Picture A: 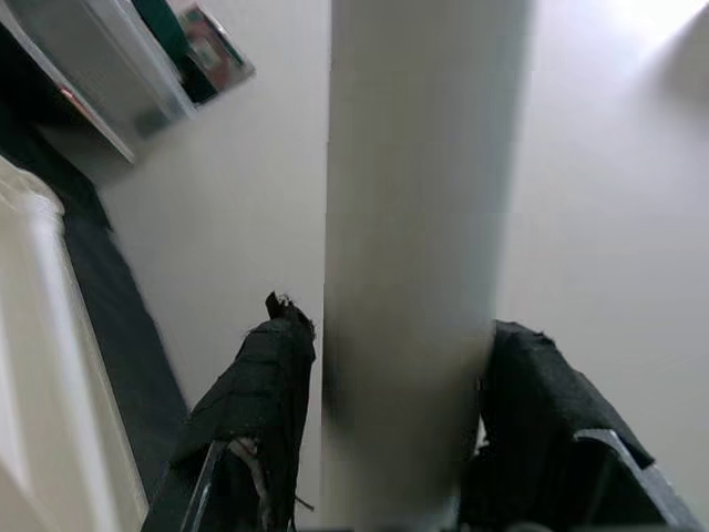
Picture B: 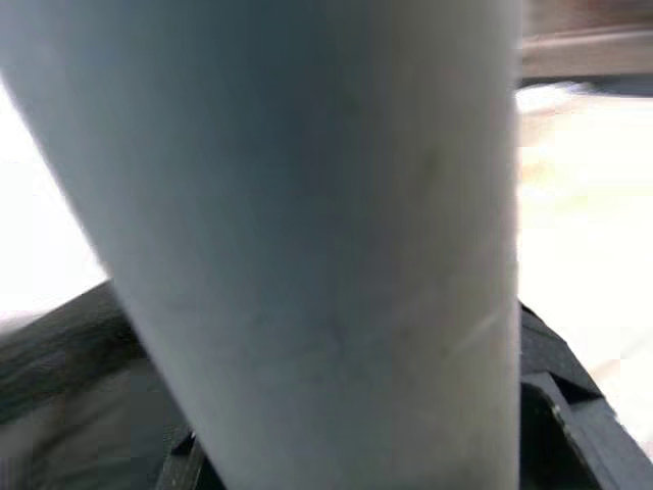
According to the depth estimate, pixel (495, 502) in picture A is 7.7 cm from the camera.
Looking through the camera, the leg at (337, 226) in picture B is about 5.0 cm away.
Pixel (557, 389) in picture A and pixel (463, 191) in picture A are 3.3 cm apart.
